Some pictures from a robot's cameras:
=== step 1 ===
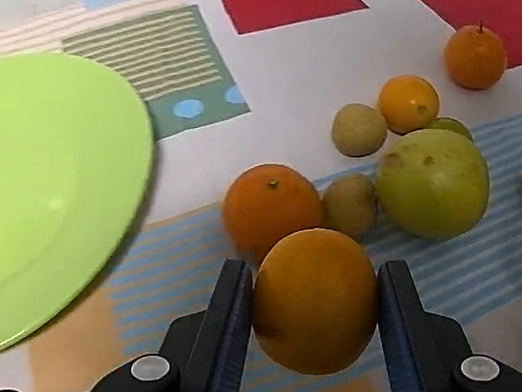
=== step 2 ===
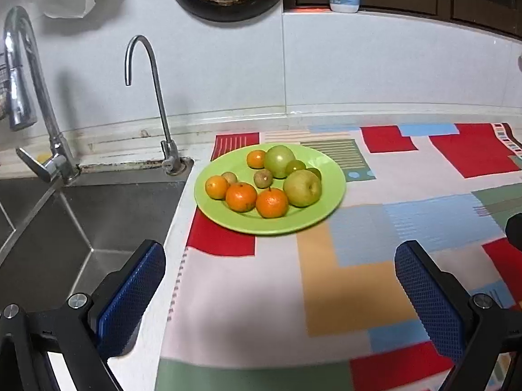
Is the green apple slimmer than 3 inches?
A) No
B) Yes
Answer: B
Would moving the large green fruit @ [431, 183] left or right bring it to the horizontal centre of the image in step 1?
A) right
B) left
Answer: B
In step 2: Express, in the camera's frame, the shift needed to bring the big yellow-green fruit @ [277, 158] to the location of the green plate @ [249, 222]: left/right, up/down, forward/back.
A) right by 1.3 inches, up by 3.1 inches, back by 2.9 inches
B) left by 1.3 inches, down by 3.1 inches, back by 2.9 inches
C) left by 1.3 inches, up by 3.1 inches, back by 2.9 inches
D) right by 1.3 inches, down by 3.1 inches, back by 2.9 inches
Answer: B
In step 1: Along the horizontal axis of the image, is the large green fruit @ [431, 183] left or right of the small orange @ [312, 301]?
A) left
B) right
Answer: B
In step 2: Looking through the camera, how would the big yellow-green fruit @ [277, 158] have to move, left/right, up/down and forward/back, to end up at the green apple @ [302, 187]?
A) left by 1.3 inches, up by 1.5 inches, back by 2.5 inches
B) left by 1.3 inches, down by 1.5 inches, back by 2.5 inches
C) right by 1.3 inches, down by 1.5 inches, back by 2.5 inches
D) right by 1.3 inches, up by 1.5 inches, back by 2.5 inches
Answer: C
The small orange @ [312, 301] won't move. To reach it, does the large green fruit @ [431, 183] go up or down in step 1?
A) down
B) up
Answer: A
